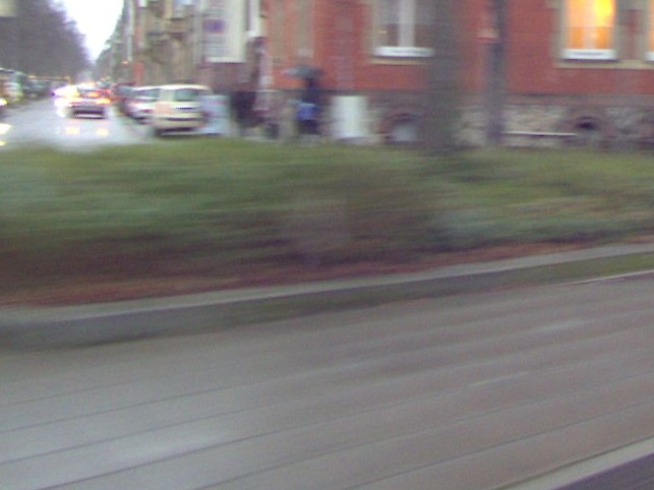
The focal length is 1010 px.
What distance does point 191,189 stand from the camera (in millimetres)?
6465

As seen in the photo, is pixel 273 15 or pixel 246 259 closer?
pixel 246 259

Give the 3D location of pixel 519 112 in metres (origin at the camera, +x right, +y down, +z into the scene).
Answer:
(4.70, -3.09, 24.13)

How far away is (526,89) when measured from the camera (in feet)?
78.8

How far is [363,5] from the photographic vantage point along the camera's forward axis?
24.2m

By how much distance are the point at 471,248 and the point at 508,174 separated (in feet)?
9.65

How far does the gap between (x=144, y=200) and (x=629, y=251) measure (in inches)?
155

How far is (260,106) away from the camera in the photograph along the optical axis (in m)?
25.7

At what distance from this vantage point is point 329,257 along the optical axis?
6758 millimetres

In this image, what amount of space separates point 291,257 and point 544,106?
1853 centimetres

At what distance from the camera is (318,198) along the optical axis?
6.61 metres

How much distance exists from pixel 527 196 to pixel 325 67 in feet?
53.4

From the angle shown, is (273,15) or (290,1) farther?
(273,15)

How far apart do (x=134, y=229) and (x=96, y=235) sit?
442mm

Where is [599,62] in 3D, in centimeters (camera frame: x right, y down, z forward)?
(656, -418, 2347)

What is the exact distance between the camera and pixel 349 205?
7141mm

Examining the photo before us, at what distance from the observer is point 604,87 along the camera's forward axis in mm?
23628

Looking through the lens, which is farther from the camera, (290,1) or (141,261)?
(290,1)

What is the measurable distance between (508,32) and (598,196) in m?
12.5

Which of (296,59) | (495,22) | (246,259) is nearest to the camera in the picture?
(246,259)

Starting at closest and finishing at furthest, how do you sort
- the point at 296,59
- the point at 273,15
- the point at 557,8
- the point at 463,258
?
the point at 463,258, the point at 557,8, the point at 296,59, the point at 273,15

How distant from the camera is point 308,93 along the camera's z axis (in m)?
23.7

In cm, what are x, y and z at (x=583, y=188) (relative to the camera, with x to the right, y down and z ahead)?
(247, -50, 949)
